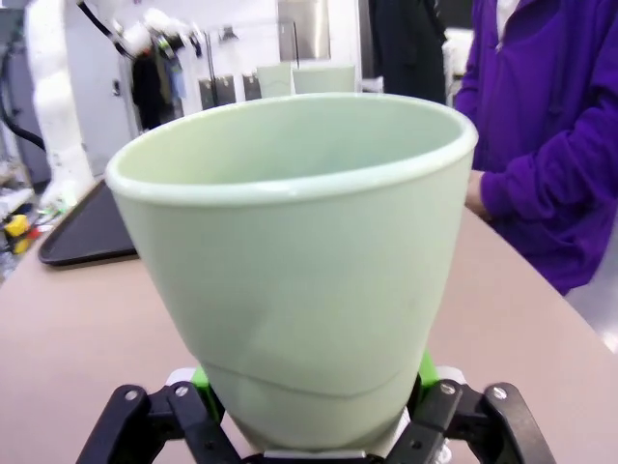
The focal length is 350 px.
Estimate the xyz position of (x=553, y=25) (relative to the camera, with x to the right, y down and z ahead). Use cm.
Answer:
(36.0, -32.4, 36.4)

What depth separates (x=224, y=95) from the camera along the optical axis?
12.069 ft

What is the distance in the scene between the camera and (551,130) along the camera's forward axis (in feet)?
1.439

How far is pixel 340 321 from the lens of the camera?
0.060 metres

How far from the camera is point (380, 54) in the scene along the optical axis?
201.8 centimetres

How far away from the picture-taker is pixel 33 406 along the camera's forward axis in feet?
0.573

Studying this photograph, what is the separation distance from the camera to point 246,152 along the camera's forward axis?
11.2cm

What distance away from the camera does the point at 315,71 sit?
1.343 feet

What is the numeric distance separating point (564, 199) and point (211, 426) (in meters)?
0.534

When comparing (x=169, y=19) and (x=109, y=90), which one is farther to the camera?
(x=109, y=90)

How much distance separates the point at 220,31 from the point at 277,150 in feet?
13.386

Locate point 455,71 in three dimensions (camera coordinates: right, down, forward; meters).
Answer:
(1.216, -1.465, 2.610)

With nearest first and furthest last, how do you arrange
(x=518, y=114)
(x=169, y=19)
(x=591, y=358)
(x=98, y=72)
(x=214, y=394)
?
(x=214, y=394), (x=591, y=358), (x=518, y=114), (x=169, y=19), (x=98, y=72)

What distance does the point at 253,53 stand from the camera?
11.565 feet

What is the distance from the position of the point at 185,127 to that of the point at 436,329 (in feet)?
0.681

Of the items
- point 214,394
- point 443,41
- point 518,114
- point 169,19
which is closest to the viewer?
point 214,394

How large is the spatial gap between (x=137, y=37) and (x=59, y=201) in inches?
22.91

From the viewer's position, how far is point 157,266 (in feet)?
0.201

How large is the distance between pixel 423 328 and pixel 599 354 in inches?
8.43

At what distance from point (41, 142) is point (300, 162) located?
99.8 centimetres

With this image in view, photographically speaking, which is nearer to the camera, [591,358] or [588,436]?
[588,436]

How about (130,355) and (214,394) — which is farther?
(130,355)

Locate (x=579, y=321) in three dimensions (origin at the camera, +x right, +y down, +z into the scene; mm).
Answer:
(205, 62, 211)
